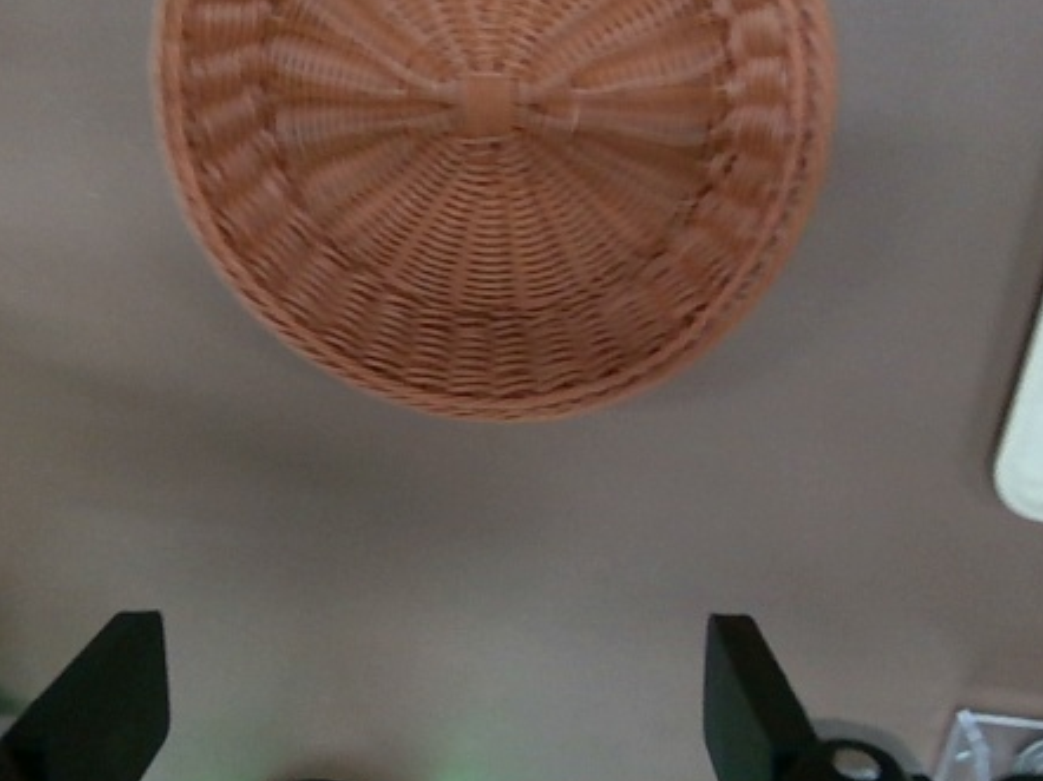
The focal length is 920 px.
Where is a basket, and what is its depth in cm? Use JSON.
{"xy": [496, 67], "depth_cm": 42.4}
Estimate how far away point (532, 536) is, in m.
0.545
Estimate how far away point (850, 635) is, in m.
0.550
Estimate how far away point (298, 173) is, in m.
0.454
